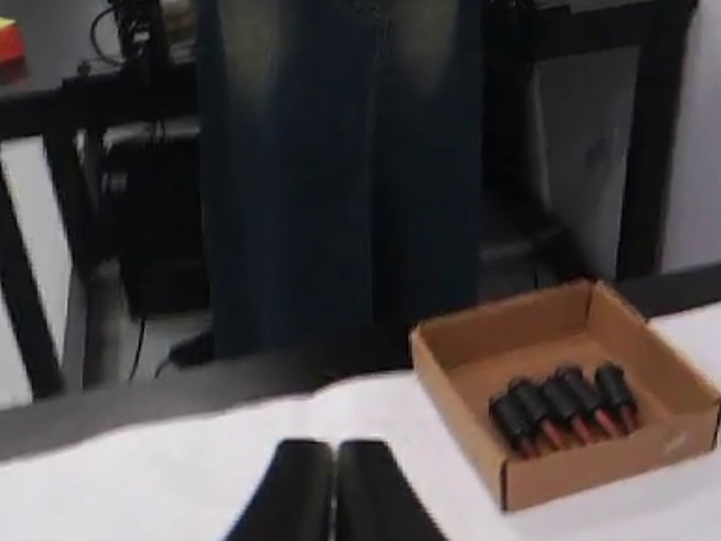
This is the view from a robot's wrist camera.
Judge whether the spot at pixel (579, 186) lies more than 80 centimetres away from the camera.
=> yes
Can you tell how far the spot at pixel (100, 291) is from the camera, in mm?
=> That's 2186 millimetres.
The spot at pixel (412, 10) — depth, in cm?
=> The spot at pixel (412, 10) sits about 115.5 centimetres away.
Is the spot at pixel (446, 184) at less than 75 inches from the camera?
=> yes
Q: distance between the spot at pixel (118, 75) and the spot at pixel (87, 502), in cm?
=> 85.5 centimetres or so.
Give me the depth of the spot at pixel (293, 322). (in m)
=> Its depth is about 1.299 metres.
